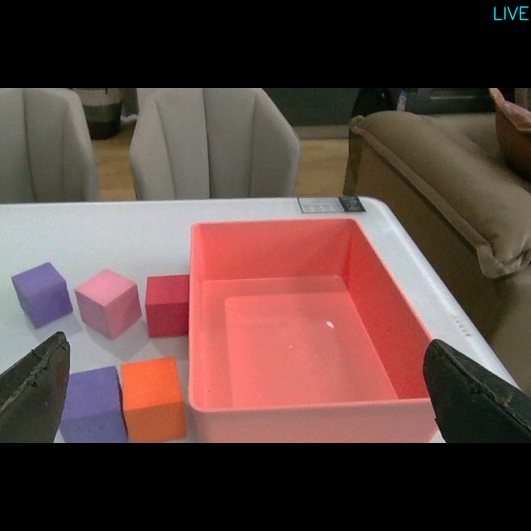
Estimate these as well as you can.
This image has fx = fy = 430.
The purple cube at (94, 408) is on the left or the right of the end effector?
left

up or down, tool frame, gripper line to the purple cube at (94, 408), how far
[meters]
down: 0.271 meters

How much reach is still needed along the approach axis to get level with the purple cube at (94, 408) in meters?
0.212 meters

